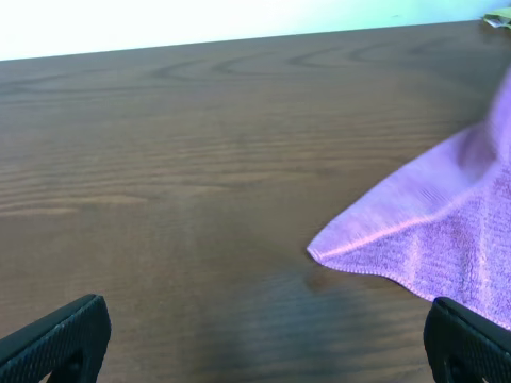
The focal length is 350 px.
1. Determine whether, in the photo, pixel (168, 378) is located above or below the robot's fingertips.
Below.
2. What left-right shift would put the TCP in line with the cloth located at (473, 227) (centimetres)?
17.7 cm right.
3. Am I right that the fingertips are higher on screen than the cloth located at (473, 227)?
No.
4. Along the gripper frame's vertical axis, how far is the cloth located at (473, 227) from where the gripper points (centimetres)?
8.2 cm down.
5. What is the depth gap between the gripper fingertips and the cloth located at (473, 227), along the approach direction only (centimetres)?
17.6 cm.
